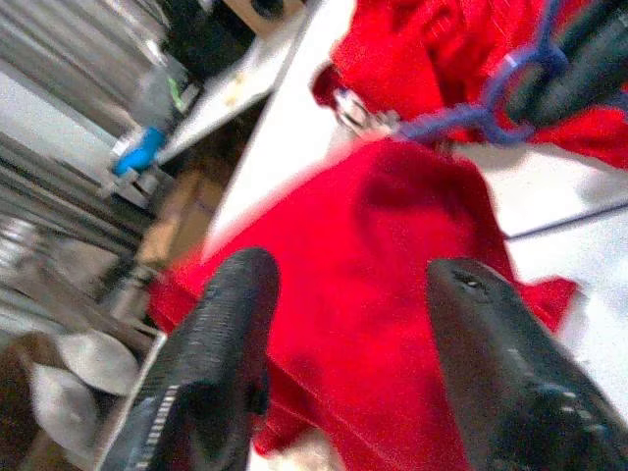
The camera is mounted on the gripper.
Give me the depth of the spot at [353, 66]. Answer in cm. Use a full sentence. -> The distance between the camera and the spot at [353, 66] comes out to 40.8 centimeters.
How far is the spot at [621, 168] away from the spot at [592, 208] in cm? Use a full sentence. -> The real-world distance between the spot at [621, 168] and the spot at [592, 208] is approximately 3.6 centimeters.
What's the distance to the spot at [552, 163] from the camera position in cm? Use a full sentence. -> In this image, the depth of the spot at [552, 163] is roughly 35.3 centimeters.
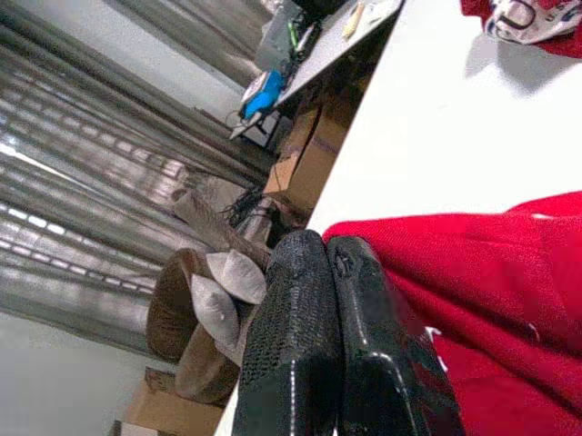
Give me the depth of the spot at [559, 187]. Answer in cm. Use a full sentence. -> The distance between the camera and the spot at [559, 187] comes out to 34.0 centimeters.
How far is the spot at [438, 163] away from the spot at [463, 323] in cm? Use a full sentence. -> The real-world distance between the spot at [438, 163] and the spot at [463, 323] is approximately 45.4 centimeters.
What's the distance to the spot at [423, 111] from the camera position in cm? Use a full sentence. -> In this image, the depth of the spot at [423, 111] is roughly 58.9 centimeters.
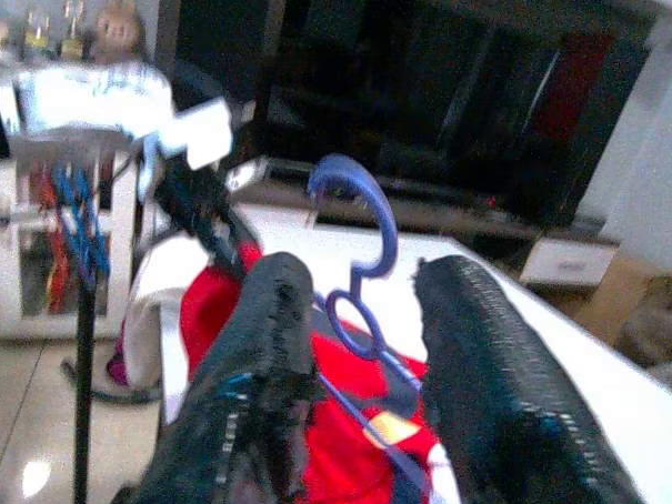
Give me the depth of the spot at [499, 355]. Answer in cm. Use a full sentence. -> The distance between the camera and the spot at [499, 355] comes out to 6.4 centimeters.
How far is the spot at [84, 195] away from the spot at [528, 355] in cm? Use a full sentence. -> The real-world distance between the spot at [84, 195] and the spot at [528, 355] is approximately 64.4 centimeters.
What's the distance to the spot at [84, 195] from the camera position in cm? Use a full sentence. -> In this image, the depth of the spot at [84, 195] is roughly 59.2 centimeters.
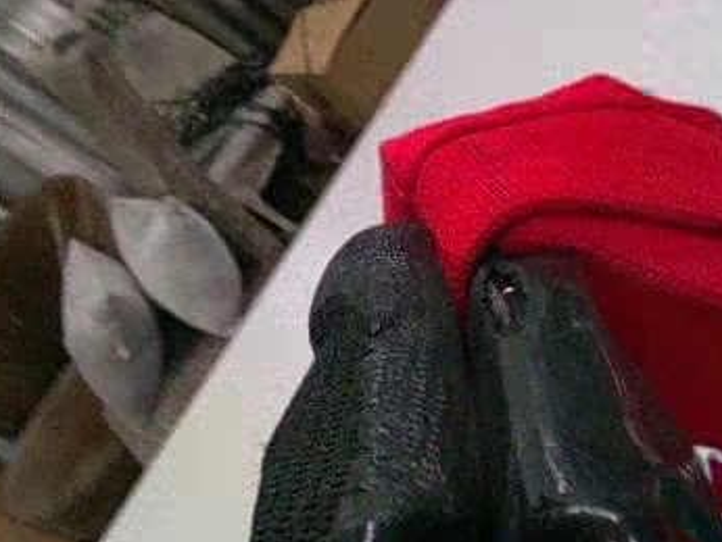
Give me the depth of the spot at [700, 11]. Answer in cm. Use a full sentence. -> The distance between the camera and the spot at [700, 11] comes out to 44.0 centimeters.
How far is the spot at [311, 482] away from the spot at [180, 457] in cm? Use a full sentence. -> The real-world distance between the spot at [311, 482] and the spot at [180, 457] is approximately 63.0 centimeters.
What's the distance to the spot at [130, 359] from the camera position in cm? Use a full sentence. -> In this image, the depth of the spot at [130, 359] is roughly 133.8 centimeters.
